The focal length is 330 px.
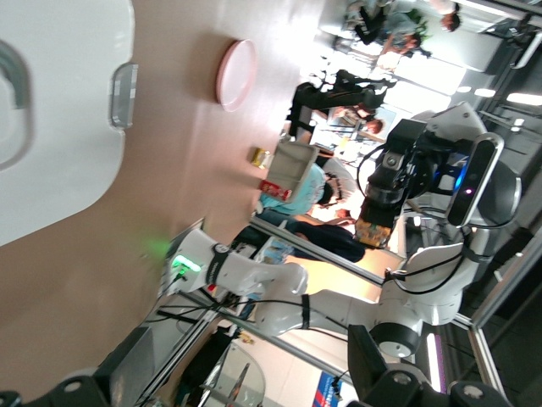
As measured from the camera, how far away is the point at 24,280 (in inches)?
19.48

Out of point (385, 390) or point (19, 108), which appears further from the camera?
point (19, 108)

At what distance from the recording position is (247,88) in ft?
3.059

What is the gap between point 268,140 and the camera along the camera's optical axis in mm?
1375

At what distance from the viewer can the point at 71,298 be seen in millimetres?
616

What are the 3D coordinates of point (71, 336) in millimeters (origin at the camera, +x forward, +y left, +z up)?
(666, 414, -264)

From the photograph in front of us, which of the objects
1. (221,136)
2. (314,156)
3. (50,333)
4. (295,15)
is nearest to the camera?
(50,333)

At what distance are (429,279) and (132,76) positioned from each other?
2.318ft

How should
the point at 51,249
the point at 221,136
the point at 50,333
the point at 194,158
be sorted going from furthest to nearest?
1. the point at 221,136
2. the point at 194,158
3. the point at 50,333
4. the point at 51,249

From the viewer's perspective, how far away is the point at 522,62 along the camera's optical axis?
3.536 ft

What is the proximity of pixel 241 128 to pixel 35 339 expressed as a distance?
29.40 inches

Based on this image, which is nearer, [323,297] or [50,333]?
[50,333]

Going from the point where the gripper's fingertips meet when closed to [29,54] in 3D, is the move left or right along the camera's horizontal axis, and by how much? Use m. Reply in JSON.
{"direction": "left", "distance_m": 0.165}

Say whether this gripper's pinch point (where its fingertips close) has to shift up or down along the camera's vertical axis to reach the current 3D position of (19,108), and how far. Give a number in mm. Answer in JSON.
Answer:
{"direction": "up", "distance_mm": 136}

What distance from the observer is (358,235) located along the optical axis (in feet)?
1.776

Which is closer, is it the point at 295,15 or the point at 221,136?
the point at 221,136

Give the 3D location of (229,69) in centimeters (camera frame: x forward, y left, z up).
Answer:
(79.0, 10.8, 33.1)

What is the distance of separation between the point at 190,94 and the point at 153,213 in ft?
0.925

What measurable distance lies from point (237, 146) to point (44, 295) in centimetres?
68.8

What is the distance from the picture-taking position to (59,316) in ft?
1.991

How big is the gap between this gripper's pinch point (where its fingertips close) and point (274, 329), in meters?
0.710

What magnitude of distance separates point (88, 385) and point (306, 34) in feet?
4.440

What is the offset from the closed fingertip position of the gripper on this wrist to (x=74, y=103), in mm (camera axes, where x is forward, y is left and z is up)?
(119, 163, 153)

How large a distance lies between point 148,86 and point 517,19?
1.166 metres

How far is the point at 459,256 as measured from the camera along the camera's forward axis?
2.243 ft

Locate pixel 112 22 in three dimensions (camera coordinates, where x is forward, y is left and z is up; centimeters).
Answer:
(28.4, 14.1, 16.1)

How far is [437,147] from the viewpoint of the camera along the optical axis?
465 millimetres
